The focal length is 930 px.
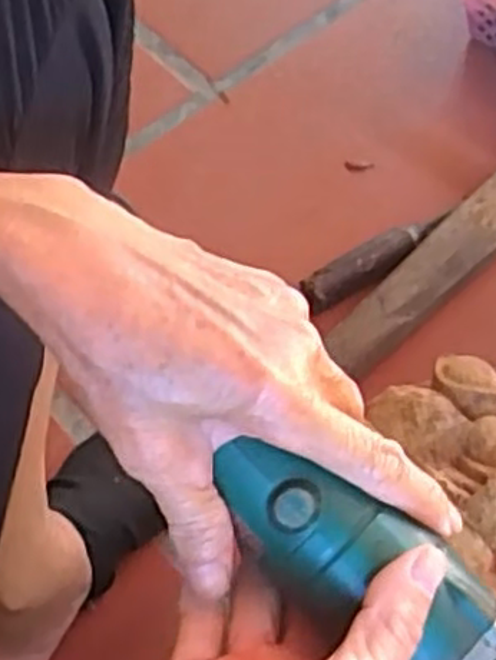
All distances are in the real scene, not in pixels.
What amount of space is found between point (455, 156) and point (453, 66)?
101mm

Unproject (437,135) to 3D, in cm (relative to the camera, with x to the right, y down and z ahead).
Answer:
(16.0, -16.4, 76.4)

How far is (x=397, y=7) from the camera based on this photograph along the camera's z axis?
83.2cm

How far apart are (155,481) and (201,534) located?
25 millimetres

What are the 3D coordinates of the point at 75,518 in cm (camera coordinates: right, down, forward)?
(-10.2, 11.3, 57.0)

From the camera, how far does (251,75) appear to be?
0.81 metres

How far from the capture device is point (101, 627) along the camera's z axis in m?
0.63

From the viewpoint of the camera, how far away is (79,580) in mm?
552

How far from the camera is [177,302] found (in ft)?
0.96

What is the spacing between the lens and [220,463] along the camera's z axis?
314mm

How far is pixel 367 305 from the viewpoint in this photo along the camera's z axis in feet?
2.09

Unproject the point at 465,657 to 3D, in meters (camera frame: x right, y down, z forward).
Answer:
(0.071, 0.106, 0.299)

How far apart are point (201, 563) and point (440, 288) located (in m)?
0.38

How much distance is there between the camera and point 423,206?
2.439 feet

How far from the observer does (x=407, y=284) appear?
25.45 inches
